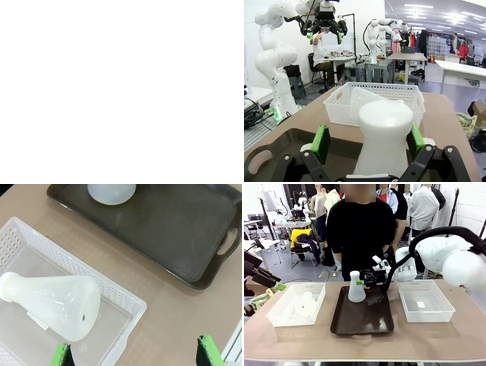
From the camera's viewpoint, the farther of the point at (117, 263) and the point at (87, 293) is the point at (117, 263).
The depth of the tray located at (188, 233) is 18.0 inches.
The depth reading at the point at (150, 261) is 17.5 inches.
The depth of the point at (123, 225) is 18.1 inches.
